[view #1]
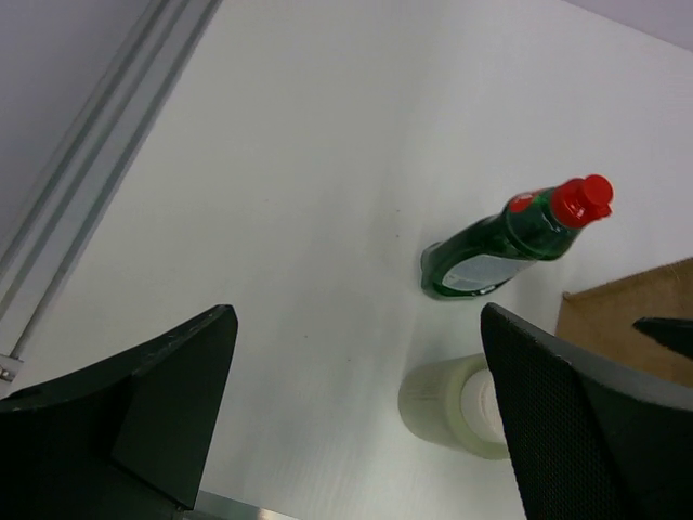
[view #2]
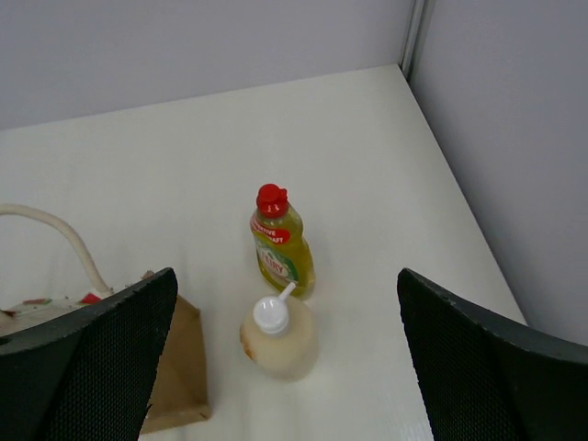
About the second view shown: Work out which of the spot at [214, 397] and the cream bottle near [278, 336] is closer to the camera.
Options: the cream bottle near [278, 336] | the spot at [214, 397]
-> the cream bottle near [278, 336]
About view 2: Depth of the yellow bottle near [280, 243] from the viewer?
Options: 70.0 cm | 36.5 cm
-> 36.5 cm
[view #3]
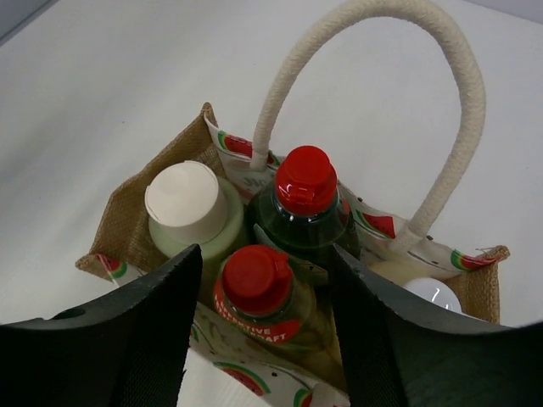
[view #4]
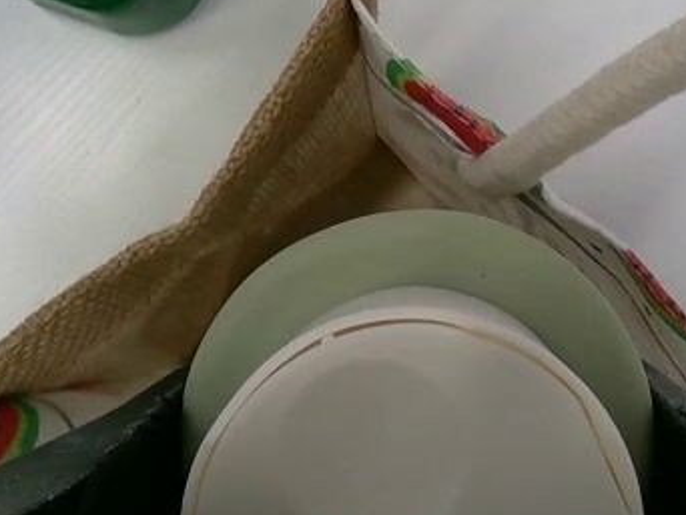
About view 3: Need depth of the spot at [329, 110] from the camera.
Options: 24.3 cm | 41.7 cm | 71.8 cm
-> 41.7 cm
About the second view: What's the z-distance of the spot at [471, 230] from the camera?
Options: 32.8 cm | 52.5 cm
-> 52.5 cm
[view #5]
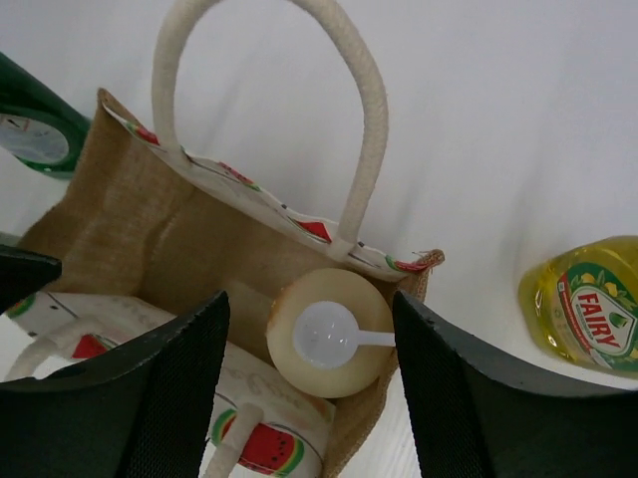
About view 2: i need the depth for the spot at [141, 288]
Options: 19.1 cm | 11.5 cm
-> 11.5 cm
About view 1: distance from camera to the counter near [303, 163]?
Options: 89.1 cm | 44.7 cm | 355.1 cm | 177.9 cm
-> 44.7 cm
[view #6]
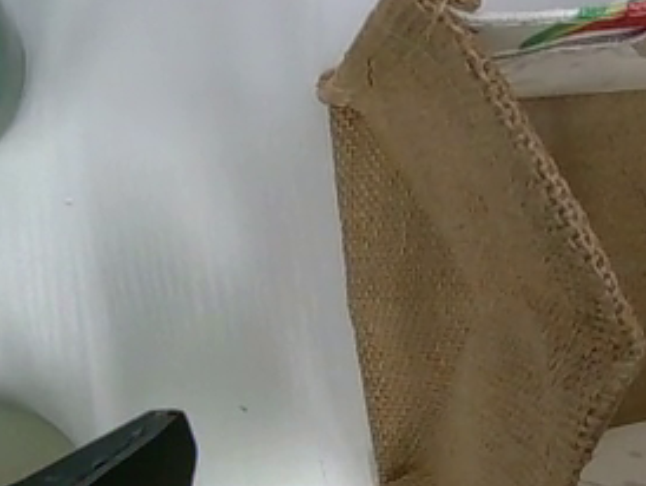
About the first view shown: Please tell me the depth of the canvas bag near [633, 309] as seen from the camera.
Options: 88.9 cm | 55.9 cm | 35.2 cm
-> 35.2 cm
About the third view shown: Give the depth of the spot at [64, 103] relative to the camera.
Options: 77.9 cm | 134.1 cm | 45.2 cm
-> 45.2 cm
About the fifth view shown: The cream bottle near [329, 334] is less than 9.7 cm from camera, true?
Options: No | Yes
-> No
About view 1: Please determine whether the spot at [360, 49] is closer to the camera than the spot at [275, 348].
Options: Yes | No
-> No
